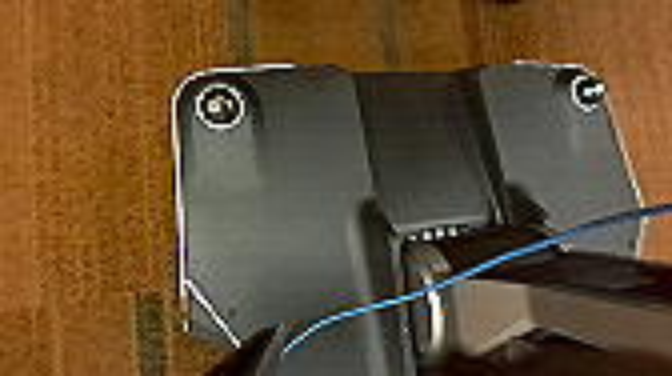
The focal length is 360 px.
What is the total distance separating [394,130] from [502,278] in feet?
0.875

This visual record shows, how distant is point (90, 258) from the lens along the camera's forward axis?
64.3 centimetres

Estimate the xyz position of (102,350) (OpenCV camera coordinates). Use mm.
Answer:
(-409, 284, 635)

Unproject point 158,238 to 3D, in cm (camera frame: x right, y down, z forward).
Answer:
(-32.7, 9.2, 66.8)

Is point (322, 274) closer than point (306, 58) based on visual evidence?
Yes

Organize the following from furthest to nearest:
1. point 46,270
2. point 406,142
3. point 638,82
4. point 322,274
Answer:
point 638,82 → point 46,270 → point 406,142 → point 322,274

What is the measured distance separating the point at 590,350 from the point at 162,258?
65.0 centimetres

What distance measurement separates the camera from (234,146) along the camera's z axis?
426 millimetres

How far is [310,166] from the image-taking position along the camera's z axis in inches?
17.30

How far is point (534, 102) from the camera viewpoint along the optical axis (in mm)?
540

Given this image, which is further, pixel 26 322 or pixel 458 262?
pixel 26 322

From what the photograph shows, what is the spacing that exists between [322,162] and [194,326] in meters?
0.234

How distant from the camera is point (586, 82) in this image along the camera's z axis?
0.556 meters

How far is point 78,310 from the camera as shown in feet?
2.076

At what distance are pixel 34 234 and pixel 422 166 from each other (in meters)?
0.664

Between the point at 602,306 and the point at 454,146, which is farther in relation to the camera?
the point at 454,146

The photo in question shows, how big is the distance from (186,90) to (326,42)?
1.396 ft

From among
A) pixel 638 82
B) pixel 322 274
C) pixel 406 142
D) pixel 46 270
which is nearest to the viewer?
pixel 322 274

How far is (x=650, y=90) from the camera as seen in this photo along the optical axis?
98.9cm

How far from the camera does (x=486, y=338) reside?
31.3 cm

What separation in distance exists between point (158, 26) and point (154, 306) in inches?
20.76

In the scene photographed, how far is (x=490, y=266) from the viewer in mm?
323

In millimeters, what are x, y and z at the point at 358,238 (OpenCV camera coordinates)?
(26, 58, 422)
